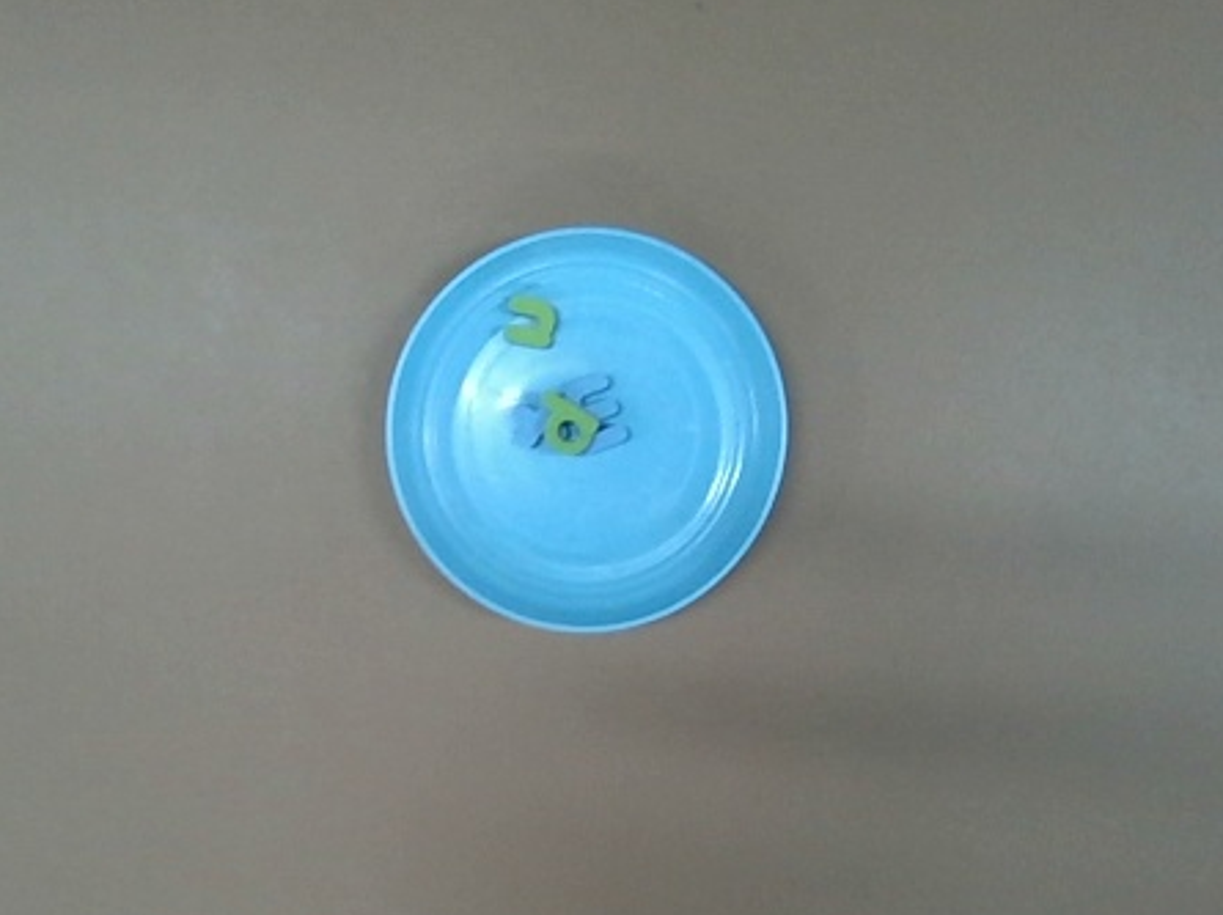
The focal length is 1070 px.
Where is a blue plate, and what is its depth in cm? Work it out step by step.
Pixel: (589, 413)
Edge pixels: (586, 229), (586, 630)
Size in the image = 630 - 229 = 401 px
Real size ≈ 19.9 cm
Distance from the camera = focal length * real size / size in the image = 1070 * 19.9 / 401 = 53.1 cm
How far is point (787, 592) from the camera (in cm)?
56.7
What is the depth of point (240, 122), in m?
0.531
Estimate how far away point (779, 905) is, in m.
0.598
